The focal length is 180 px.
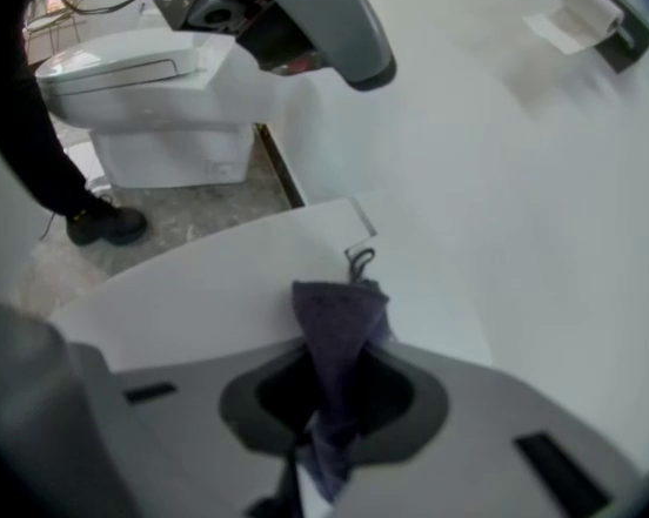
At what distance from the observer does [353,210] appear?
171mm

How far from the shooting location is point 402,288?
0.168 meters

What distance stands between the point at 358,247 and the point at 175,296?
13.8cm

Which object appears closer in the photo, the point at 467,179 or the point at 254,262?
the point at 254,262

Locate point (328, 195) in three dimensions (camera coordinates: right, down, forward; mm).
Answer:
(13, -213, 572)

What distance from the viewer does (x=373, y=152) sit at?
401 millimetres

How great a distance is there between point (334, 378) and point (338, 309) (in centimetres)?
3.7

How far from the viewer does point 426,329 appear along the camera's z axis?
0.544ft

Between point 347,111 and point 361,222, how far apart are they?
45.0cm

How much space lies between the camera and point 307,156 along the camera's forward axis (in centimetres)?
59.3

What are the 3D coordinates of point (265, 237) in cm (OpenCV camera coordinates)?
(-4.0, -1.4, 11.7)

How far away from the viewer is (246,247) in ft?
0.358

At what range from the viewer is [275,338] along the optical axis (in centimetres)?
9.9

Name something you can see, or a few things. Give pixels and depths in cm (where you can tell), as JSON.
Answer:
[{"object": "white toilet lid", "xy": [119, 56]}, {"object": "plain white wall", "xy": [486, 166], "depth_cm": 23.2}, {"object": "dark cloth", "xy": [335, 324], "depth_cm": 9.4}, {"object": "toilet-paper roll", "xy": [580, 7]}, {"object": "mottled stone floor", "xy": [179, 208], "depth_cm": 51.1}, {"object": "whole toilet", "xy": [132, 83]}]

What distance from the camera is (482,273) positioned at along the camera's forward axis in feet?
0.971

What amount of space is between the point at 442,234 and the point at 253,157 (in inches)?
32.94

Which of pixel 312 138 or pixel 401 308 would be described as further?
pixel 312 138
